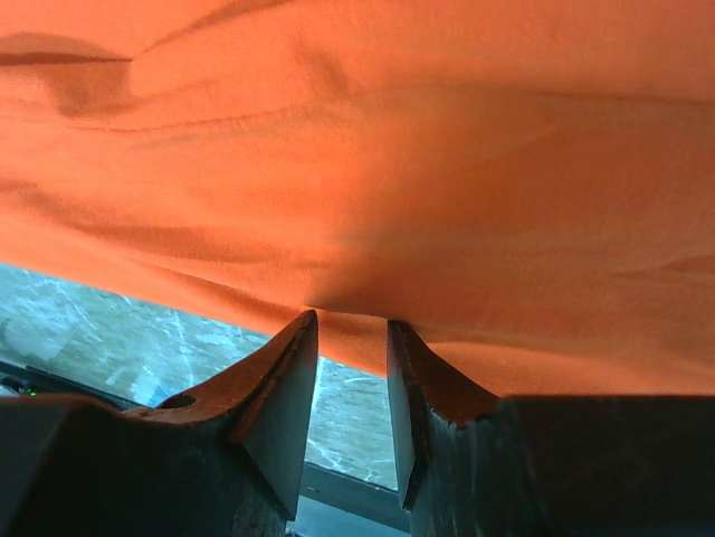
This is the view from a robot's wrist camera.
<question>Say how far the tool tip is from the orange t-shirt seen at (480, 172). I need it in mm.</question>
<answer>I estimate 72 mm.</answer>
